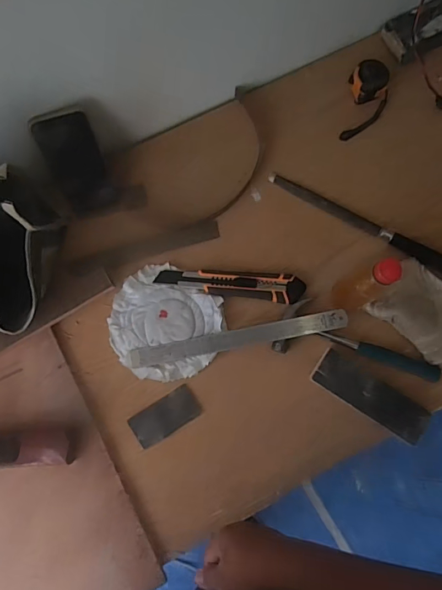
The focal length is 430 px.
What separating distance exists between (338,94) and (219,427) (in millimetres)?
592

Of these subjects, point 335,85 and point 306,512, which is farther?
point 306,512

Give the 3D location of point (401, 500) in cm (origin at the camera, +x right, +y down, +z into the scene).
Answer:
(51.6, 58.6, 123.1)

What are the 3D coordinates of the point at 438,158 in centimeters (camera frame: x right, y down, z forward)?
(35.8, -22.4, 70.9)

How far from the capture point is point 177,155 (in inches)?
28.57

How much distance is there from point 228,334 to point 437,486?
97.3 cm

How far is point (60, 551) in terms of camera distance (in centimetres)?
60.6

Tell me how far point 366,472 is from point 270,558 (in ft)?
2.985

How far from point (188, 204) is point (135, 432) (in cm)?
36.5

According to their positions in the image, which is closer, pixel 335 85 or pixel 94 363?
pixel 94 363

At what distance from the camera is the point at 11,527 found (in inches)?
24.08

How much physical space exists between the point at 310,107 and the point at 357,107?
81 mm

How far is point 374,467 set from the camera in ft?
4.113

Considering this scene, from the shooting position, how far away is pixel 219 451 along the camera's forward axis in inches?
25.44

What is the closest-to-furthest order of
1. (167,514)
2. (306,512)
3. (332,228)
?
(167,514), (332,228), (306,512)

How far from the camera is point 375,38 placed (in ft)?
2.484

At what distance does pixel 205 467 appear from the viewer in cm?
64.0

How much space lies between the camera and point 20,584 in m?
0.599

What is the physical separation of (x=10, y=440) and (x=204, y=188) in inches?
18.85

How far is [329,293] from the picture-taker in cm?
67.9

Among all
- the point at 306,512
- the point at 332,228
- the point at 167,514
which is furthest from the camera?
the point at 306,512

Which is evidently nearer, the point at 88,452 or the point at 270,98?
the point at 88,452

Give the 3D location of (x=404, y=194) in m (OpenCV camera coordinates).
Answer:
(0.299, -0.164, 0.702)
